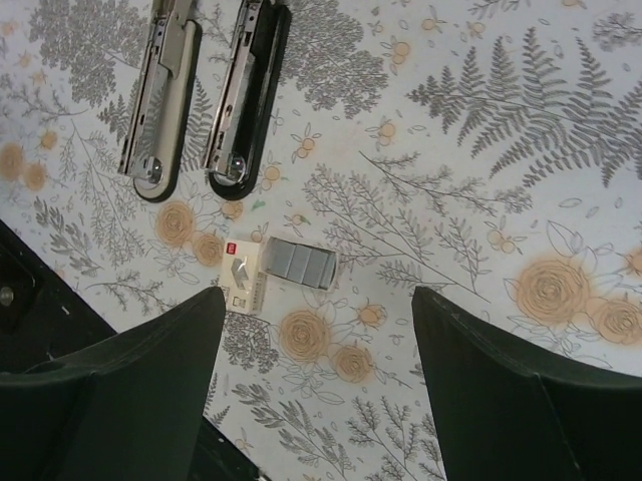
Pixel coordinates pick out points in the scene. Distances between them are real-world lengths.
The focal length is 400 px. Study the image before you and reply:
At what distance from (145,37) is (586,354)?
1.401 feet

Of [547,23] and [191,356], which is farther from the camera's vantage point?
[547,23]

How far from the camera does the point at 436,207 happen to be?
0.272 metres

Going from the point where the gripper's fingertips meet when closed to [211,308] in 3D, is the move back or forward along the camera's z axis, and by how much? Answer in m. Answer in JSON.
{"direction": "back", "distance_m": 0.019}

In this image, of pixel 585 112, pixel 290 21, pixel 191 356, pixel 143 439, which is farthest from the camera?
pixel 290 21

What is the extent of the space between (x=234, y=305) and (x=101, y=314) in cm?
15.0

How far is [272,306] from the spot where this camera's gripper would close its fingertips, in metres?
0.165

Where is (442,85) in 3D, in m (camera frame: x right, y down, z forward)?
(0.085, -0.111, 0.274)

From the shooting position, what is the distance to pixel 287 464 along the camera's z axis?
11.76 inches

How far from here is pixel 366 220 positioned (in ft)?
0.941

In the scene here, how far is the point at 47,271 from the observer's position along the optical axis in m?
0.380

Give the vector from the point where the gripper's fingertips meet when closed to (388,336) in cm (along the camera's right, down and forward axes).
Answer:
(4.9, 4.6, 13.0)

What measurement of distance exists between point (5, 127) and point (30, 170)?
6.1 cm

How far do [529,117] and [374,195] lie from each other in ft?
0.370

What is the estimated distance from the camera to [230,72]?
0.973ft

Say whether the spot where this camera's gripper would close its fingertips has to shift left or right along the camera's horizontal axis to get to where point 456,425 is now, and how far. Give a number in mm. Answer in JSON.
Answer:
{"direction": "right", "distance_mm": 37}

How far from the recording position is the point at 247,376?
1.022 feet

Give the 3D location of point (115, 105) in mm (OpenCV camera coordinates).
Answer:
(-190, -129, 362)

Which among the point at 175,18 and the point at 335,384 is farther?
the point at 175,18

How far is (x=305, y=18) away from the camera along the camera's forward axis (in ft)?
1.007

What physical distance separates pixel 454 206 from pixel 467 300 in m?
0.064

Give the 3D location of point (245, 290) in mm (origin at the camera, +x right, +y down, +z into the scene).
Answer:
(-57, 34, 295)

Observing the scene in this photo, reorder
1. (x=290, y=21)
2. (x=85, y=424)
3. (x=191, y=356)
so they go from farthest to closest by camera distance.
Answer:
1. (x=290, y=21)
2. (x=191, y=356)
3. (x=85, y=424)

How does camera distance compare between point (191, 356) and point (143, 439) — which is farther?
point (191, 356)

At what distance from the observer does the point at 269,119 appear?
31.3 cm

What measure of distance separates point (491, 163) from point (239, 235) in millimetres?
194

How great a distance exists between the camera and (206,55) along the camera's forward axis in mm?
334
